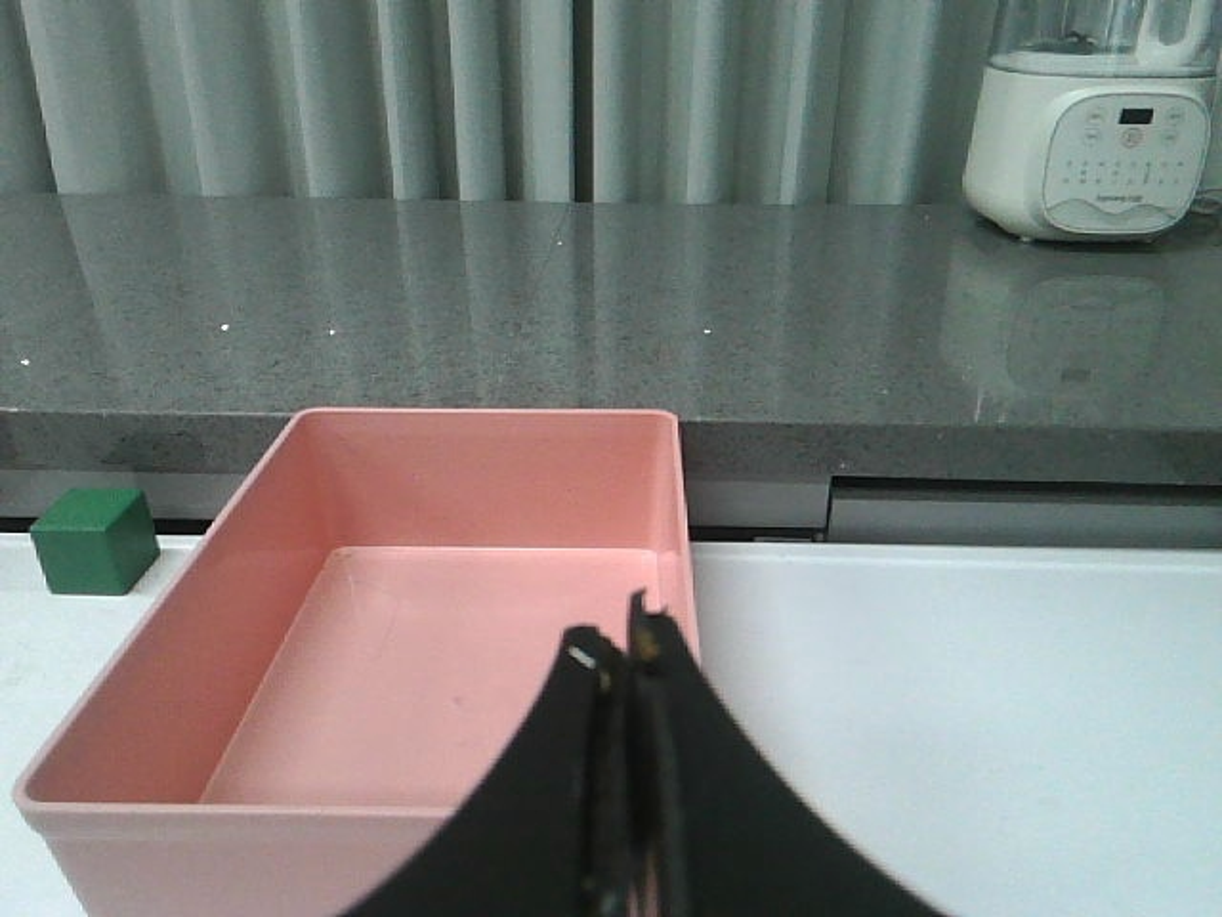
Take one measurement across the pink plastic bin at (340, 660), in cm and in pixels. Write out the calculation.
Real size ~ 37.5 cm
Edges: (58, 858), (654, 412)
Apparent size = sqrt((654 - 58)**2 + (858 - 412)**2) = 744 px
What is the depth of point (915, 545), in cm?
65.1
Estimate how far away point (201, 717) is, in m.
0.45
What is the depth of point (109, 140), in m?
1.18
